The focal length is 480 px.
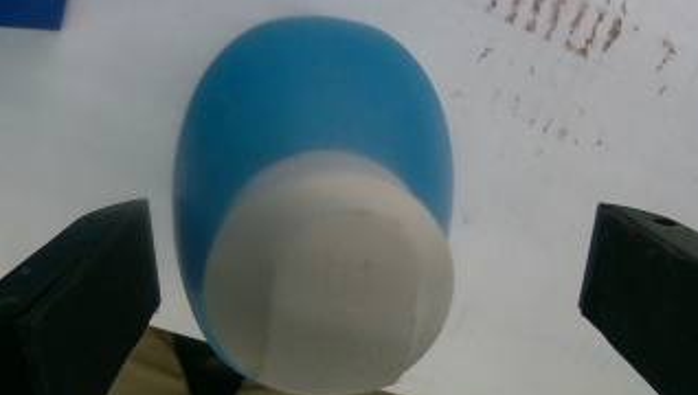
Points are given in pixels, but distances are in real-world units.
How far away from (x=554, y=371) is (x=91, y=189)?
29.2 cm

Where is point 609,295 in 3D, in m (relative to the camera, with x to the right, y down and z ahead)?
(0.049, 0.018, 0.093)

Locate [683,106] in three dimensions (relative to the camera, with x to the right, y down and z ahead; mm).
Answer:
(176, -48, 259)

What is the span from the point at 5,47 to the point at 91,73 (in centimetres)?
3.9

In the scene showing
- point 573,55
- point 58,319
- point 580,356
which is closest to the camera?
point 58,319

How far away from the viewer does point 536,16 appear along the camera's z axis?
23.4 cm

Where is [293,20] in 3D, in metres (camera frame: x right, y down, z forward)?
(-0.025, -0.080, 0.212)

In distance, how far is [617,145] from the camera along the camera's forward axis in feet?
0.86

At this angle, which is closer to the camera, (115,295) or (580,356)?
(115,295)

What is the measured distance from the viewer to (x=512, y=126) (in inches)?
9.85

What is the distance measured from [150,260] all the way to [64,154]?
0.566 feet

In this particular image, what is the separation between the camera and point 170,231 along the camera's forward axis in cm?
24.6

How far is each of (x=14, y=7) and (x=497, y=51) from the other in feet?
0.69

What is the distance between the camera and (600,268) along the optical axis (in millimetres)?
95

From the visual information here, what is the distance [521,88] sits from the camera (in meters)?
0.24

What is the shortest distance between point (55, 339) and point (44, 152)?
0.20 meters

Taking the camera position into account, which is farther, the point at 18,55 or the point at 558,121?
the point at 558,121

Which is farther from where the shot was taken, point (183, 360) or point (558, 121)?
point (183, 360)

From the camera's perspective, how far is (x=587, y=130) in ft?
0.84

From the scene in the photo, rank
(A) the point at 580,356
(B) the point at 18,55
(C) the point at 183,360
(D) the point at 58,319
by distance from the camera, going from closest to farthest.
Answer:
(D) the point at 58,319 → (B) the point at 18,55 → (A) the point at 580,356 → (C) the point at 183,360

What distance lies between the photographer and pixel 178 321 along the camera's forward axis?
0.26m

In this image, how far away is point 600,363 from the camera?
31.0cm

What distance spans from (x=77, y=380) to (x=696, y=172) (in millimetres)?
313
